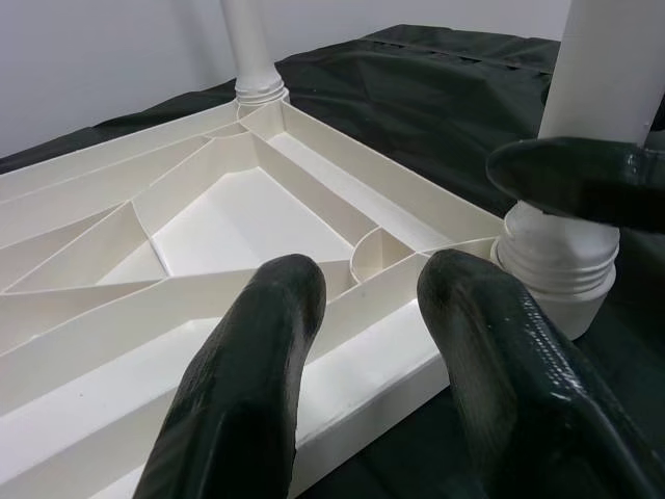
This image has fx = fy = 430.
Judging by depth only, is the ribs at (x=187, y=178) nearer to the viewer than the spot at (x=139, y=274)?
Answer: no
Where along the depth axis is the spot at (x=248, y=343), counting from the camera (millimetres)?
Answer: 63
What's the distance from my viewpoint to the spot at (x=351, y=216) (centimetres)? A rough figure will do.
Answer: 24
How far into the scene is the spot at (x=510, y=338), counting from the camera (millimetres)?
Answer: 62
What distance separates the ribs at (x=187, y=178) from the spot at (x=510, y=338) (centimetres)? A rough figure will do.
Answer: 28
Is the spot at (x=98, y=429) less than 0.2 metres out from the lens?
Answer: yes
